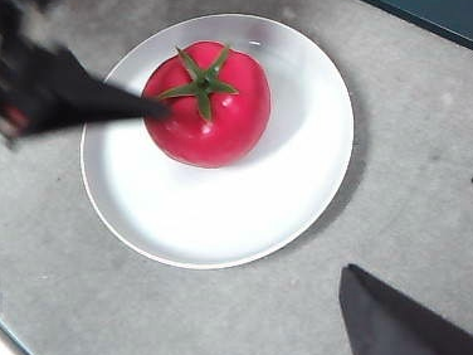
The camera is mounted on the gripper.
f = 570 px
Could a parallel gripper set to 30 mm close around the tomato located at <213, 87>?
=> no
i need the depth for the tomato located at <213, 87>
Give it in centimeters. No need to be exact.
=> It's about 34 cm away.
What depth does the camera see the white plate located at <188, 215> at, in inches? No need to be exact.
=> Close to 15 in.
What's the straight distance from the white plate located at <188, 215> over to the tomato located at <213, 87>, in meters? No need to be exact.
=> Estimated: 0.09 m.
